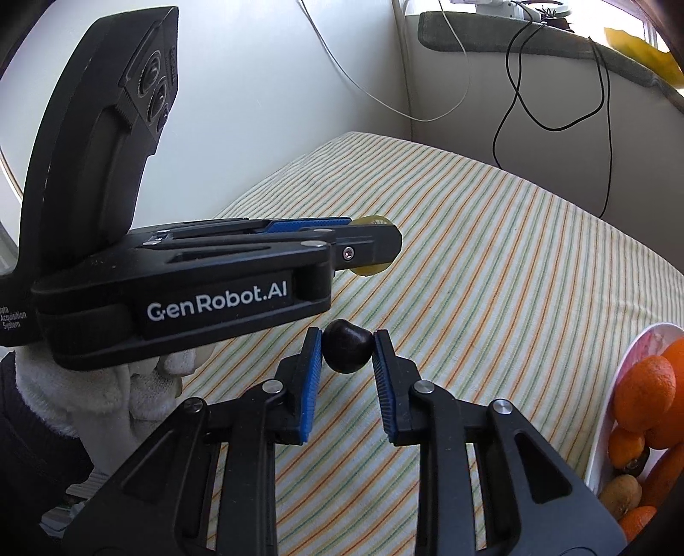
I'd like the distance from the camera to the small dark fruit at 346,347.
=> 114 millimeters or so.
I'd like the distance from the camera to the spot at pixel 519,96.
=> 248 millimeters or so.
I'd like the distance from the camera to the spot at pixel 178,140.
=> 224 millimeters or so.
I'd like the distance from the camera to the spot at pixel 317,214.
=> 247 millimeters or so.
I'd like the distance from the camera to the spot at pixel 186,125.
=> 222 millimeters or so.
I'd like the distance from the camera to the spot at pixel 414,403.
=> 73 millimeters or so.
